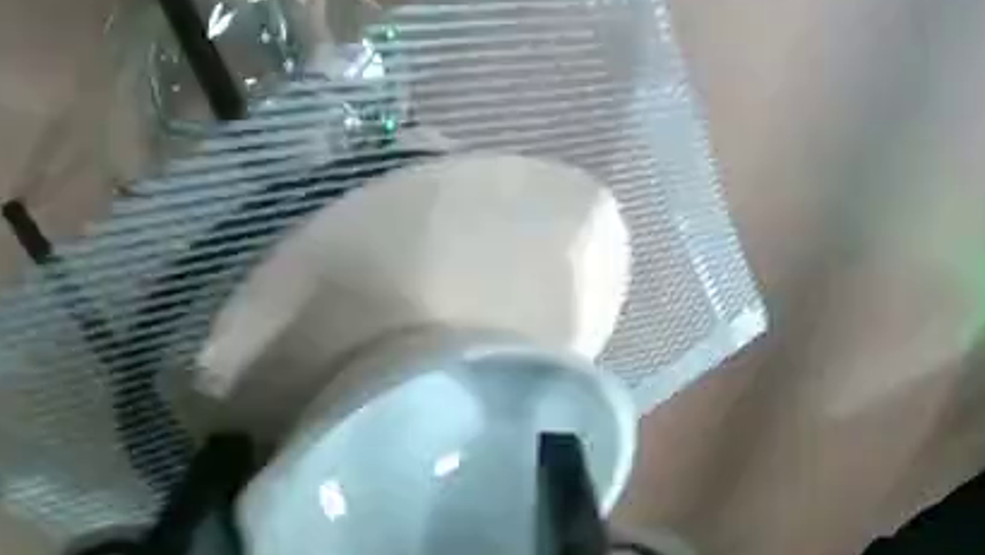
**Aligning with the crucible at pixel (433, 397). Lateral correction? Vertical correction?**
Right 0.7 centimetres, up 1.6 centimetres.

**Range to the crucible at pixel (433, 397)?
[a] 14.7 centimetres [b] 28.3 centimetres**
a

